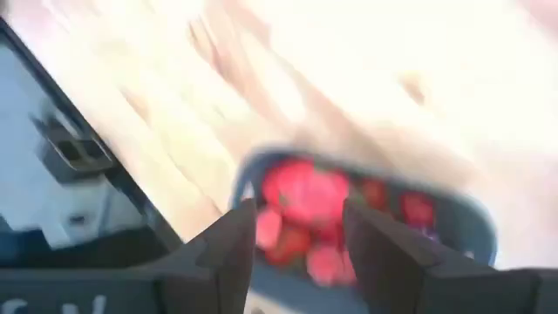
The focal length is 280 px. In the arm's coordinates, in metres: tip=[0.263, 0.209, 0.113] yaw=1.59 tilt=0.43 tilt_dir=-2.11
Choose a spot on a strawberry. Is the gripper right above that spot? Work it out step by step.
Strawberry: at (291, 248)
Where the gripper would land: (342, 167)
Gap right in the picture ≈ -0.035 m
Gap up in the picture ≈ -0.063 m
Picture right, in the arm's axes = (cos(yaw), sin(yaw)) = (cos(1.59), sin(1.59)) = (-0.019, 1.000)
Picture up, in the arm's axes = (-sin(yaw), cos(yaw)) = (-1.000, -0.019)
Move = gap right · picture right + gap up · picture up = -0.035 · (-0.019, 1.000) + (-0.063) · (-1.000, -0.019) = (0.064, -0.034) m
New position = tip + move = (0.263, 0.209) + (0.064, -0.034) = (0.327, 0.175) m
Length of the move = √(0.064² + (-0.034)²) = 0.072 m
Lined up (within 0.02 m)? 0.072 ≥ 0.02, so no
